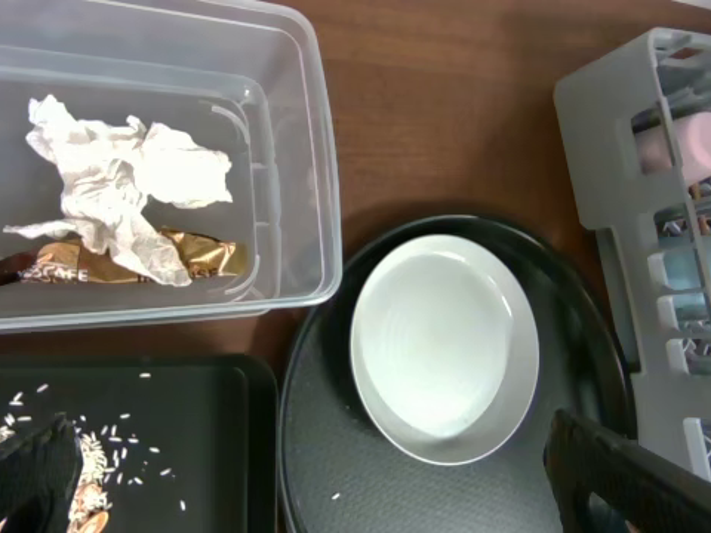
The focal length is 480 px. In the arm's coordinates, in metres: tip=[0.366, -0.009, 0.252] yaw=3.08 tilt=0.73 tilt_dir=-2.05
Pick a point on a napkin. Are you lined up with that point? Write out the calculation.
Napkin: pixel (123, 185)
Going straight down, the gripper lands at: (185, 384)
Gap right in the image ~ -0.051 m
Gap up in the image ~ 0.127 m
Image right, in the arm's axes = (cos(yaw), sin(yaw)) = (cos(3.08), sin(3.08)) = (-0.998, 0.062)
Image up, in the arm's axes = (-sin(yaw), cos(yaw)) = (-0.062, -0.998)
Move = gap right * image right + gap up * image up = -0.051 * (-0.998, 0.062) + 0.127 * (-0.062, -0.998) = (0.043, -0.130) m
New position = tip + move = (0.366, -0.009) + (0.043, -0.130) = (0.409, -0.139) m
Distance to move = sqrt(0.043**2 + (-0.130)**2) = 0.137 m
Lined up (within 0.02 m)? 0.137 >= 0.02, so no
